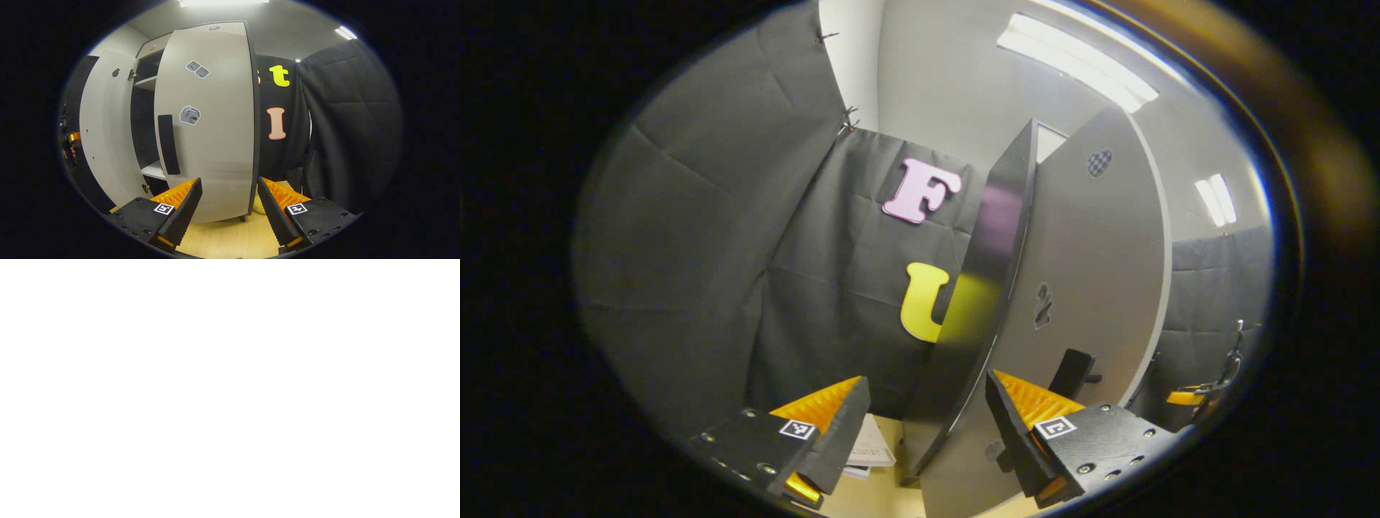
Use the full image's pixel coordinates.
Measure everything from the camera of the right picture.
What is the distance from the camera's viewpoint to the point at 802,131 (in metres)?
0.711

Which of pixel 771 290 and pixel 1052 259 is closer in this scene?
pixel 1052 259

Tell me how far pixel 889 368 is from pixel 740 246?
0.808 metres

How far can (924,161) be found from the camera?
1.082m

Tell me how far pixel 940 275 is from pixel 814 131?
0.920 metres

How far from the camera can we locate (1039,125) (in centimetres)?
44.1

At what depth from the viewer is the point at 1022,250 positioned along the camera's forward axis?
1.298 ft

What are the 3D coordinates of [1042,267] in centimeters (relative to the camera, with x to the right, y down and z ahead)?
(18.7, 1.3, 31.6)

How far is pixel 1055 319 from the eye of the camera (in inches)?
9.44

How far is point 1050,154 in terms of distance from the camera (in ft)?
1.386

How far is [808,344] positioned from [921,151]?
1.181 metres

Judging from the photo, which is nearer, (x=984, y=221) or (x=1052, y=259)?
(x=1052, y=259)

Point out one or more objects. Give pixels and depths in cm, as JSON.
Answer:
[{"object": "glossy black panel", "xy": [978, 287], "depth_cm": 51.0}]

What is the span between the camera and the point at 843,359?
2.793 feet

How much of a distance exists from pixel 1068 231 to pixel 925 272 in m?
0.728

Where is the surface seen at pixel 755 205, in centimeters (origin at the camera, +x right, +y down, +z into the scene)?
(-58.7, -21.7, 64.4)

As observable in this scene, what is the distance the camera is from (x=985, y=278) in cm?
48.3

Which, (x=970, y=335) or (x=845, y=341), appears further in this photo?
(x=845, y=341)
